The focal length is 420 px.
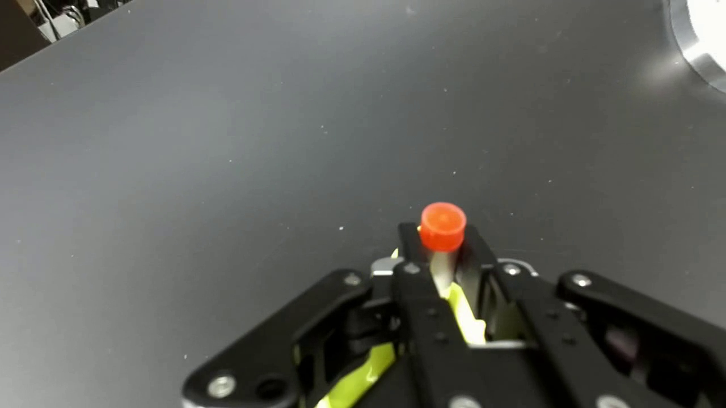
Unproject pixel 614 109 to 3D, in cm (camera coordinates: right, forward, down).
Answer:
(23.0, 38.6, -8.9)

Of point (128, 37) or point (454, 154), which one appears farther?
point (454, 154)

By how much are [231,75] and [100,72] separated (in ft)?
0.26

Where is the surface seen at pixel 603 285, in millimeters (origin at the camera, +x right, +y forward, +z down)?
(68, 119, 23)

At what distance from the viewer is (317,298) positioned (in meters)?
0.11

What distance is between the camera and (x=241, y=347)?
0.306 feet

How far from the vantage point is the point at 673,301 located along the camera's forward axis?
0.35 meters

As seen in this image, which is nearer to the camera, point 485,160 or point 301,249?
point 301,249

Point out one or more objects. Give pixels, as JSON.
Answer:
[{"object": "mug", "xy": [363, 376]}]

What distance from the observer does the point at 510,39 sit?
36.8 cm

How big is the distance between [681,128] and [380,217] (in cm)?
32.8

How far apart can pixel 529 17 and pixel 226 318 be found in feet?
1.18

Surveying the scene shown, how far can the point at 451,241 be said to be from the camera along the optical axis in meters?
0.15

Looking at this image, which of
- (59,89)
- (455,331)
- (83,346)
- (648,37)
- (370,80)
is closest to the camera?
(455,331)

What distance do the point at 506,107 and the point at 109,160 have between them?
0.29 m

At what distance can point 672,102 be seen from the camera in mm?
411

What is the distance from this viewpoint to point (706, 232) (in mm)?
383

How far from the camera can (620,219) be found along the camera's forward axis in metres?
0.36
